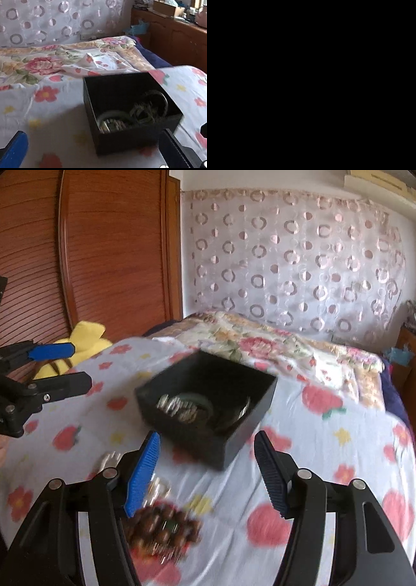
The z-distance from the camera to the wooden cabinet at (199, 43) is 1.25 m.
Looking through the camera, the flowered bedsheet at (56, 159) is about 0.20 m away.
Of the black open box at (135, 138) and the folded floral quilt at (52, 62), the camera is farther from the folded floral quilt.
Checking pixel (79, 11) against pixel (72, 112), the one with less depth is pixel (72, 112).
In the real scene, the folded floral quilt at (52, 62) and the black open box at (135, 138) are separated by 0.94 m, point to point.
